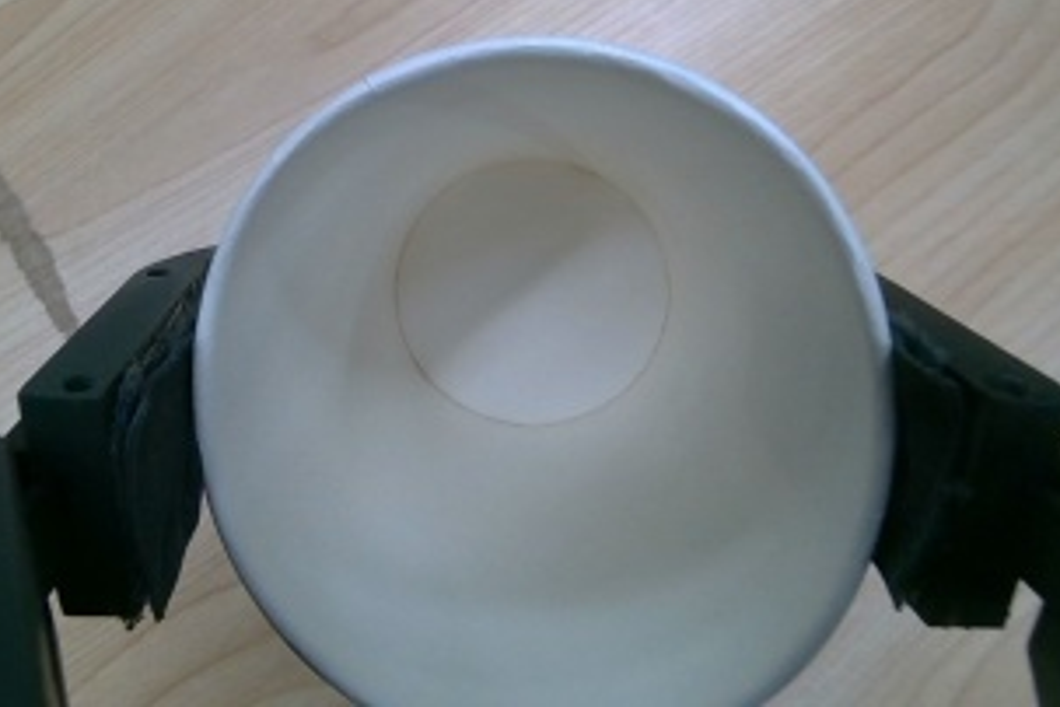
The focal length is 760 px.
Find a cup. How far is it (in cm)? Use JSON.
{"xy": [536, 393], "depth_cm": 11.9}
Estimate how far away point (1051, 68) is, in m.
0.19
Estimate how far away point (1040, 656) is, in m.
0.07
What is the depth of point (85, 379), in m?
0.07
